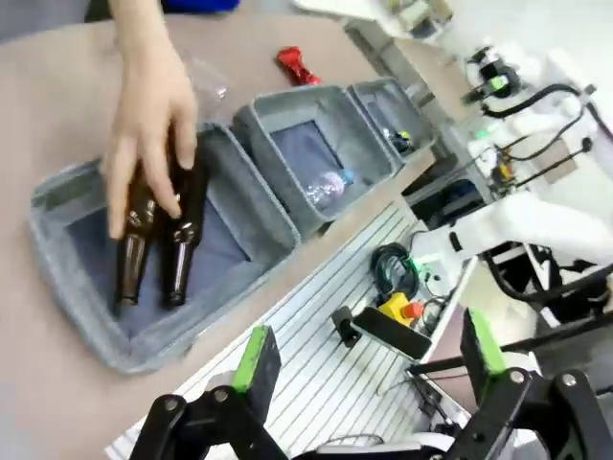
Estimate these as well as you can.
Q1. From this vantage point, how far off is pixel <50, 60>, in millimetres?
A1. 391

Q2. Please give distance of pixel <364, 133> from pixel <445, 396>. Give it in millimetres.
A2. 652

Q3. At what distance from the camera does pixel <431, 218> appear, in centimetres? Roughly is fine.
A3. 259

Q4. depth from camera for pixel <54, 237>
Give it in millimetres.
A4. 324

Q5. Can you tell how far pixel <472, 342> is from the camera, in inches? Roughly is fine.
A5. 5

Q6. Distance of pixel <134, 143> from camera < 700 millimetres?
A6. yes

